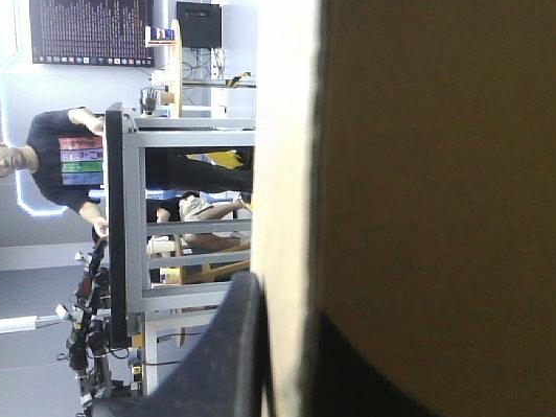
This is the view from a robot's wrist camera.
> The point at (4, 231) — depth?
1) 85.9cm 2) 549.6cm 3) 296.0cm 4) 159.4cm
2) 549.6cm
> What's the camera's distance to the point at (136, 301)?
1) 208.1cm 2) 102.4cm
1) 208.1cm
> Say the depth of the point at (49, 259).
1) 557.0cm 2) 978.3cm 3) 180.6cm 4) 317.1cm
1) 557.0cm
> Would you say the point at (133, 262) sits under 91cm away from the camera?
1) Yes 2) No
2) No
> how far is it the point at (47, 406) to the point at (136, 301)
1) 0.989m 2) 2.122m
2) 2.122m
